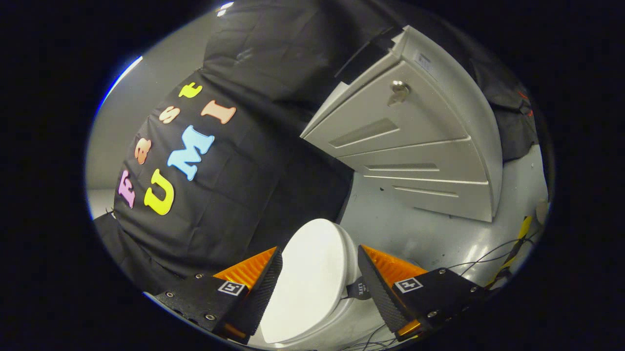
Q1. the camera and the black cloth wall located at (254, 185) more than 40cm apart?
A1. Yes.

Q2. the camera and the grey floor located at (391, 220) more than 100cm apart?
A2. No.

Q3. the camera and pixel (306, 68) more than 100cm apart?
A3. No.

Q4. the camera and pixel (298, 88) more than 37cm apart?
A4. Yes.

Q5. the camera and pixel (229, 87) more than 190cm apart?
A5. No.

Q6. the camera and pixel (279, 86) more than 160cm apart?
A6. No.

